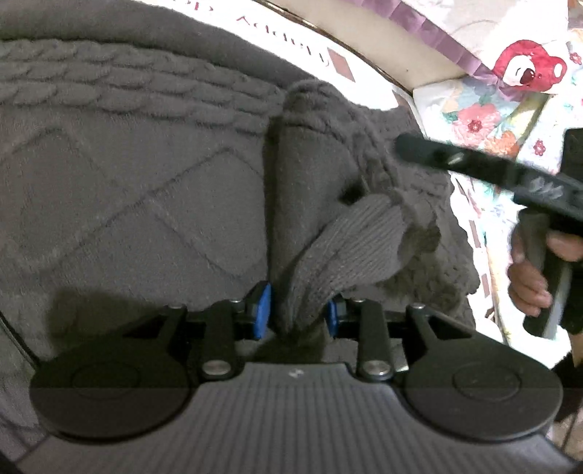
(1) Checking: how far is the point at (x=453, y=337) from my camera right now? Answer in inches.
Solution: Close to 2.9 in.
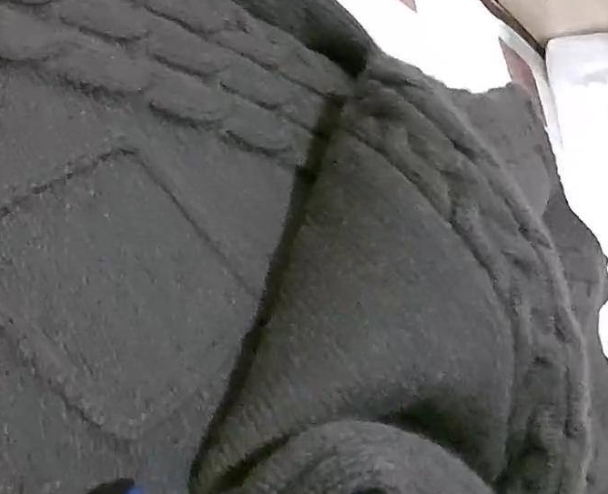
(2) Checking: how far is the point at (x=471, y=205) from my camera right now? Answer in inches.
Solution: Close to 8.4 in.
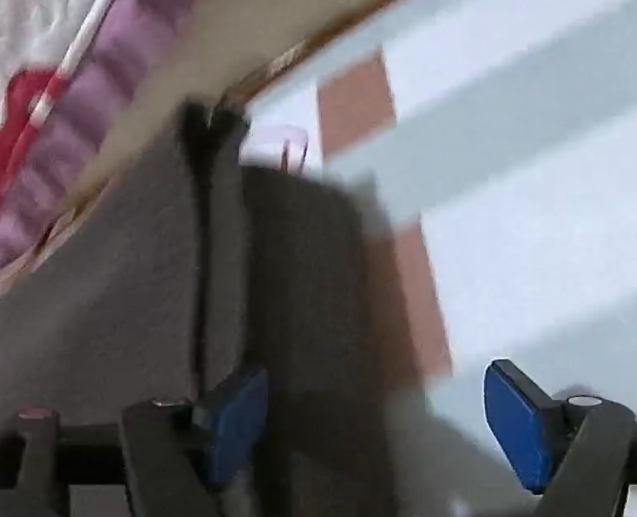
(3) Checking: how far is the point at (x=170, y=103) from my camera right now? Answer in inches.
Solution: Close to 16.6 in.
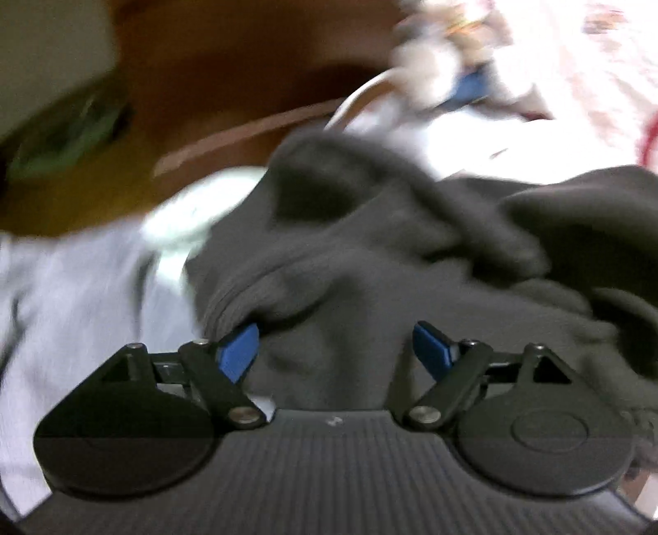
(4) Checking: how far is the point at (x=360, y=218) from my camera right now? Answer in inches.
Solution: Close to 7.5 in.
